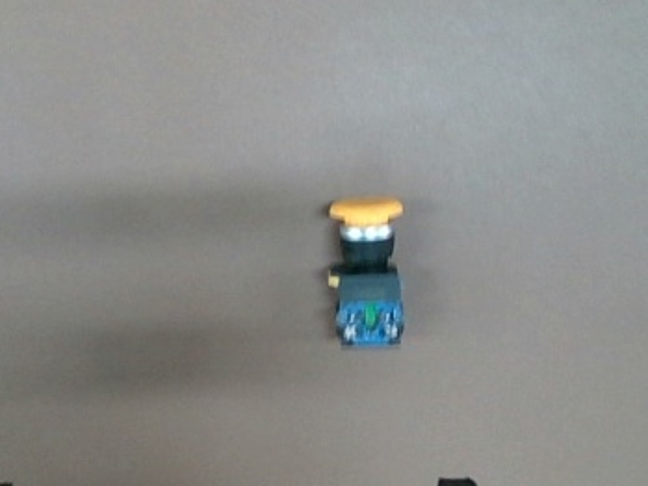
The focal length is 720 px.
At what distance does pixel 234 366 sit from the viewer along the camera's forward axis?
0.420m

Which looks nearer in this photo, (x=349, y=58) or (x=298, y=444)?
(x=349, y=58)

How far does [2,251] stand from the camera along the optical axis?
1.351 feet

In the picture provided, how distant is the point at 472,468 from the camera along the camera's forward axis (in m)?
0.426

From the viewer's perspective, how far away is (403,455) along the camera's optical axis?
1.396 ft

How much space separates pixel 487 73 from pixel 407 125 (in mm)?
51

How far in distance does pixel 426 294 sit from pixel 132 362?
176 millimetres

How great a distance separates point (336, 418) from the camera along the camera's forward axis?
423 mm

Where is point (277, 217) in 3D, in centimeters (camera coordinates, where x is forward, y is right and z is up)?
(40.7, -2.7, 1.4)

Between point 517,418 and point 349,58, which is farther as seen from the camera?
point 517,418

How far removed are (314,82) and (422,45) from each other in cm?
6.1

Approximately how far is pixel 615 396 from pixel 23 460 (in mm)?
353

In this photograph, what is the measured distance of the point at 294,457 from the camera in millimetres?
427

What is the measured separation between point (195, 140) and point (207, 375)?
13.8 centimetres

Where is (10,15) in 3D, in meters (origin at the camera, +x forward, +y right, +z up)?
(0.392, -0.178, 0.129)

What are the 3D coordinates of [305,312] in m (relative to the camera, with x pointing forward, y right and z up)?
(0.415, -0.011, -0.040)

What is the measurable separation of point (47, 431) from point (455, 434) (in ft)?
0.801

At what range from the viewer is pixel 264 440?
42.6cm

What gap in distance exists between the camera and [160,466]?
42.9cm

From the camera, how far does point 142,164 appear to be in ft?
1.324
